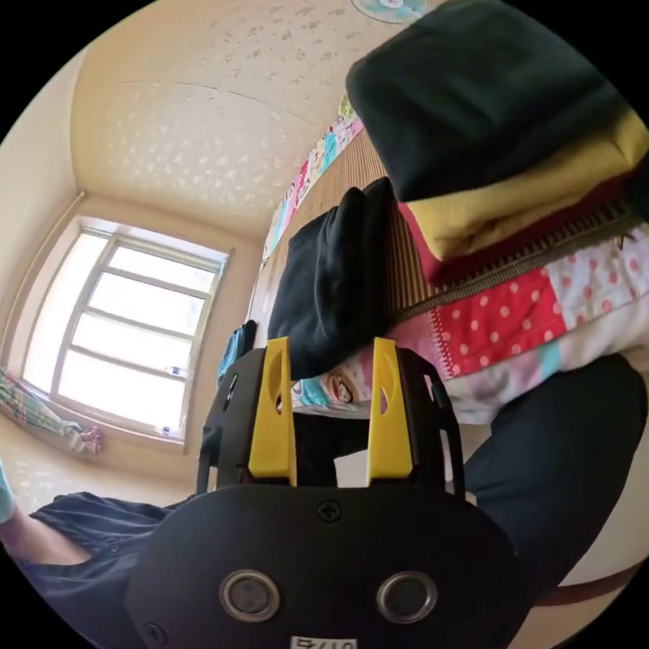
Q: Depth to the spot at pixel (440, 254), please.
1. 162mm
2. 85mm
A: 1
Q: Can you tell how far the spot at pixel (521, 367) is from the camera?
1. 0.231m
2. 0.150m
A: 2
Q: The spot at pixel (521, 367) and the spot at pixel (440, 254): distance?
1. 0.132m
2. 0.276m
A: 1
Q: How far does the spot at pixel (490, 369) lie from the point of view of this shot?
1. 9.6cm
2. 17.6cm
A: 2
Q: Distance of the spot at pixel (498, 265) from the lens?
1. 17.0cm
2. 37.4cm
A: 1
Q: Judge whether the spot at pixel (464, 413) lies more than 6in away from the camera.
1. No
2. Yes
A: 2
